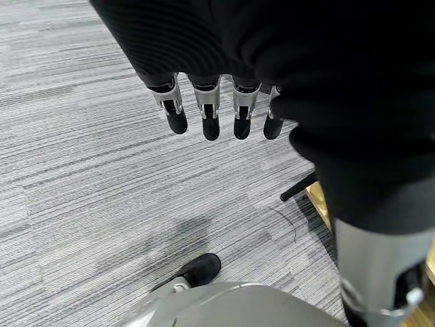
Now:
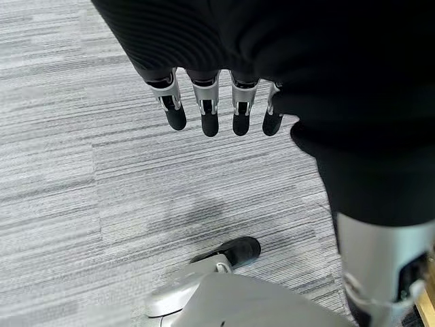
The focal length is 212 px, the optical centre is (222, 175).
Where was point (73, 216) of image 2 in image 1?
[7, 271]
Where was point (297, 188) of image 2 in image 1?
[248, 196]
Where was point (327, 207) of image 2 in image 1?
[277, 209]
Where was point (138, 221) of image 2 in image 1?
[86, 262]
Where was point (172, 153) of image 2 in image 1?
[118, 182]
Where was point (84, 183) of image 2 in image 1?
[18, 231]
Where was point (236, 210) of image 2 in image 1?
[192, 229]
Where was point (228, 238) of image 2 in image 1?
[187, 259]
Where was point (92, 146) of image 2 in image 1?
[24, 188]
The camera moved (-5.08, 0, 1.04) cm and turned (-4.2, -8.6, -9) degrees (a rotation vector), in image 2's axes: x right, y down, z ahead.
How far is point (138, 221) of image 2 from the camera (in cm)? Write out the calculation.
Same point in image 1: (86, 262)
Lens distortion: small
Corrected for the turn = (86, 262) rotated by (4.2, 8.6, 9) degrees = (120, 221)
Parallax in x = 120 - 138 = -18 px
Pixels from centre = 120 - 222 = -102 px
Depth = (focal length * move right - pixels from centre * move ahead) / parallax = (212 * (-5.08) - (-102) * 1.04) / (-18) = (-1076.96 - (-106.08)) / (-18) = -970.88 / (-18) = 53.9 cm
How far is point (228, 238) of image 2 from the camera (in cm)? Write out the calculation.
Same point in image 1: (187, 259)
Lens distortion: small
Corrected for the turn = (187, 259) rotated by (4.2, 8.6, 9) degrees = (209, 237)
Parallax in x = 209 - 228 = -19 px
Pixels from centre = 209 - 222 = -13 px
Depth = (focal length * move right - pixels from centre * move ahead) / parallax = (212 * (-5.08) - (-13) * 1.04) / (-19) = (-1076.96 - (-13.52)) / (-19) = -1063.44 / (-19) = 56.0 cm
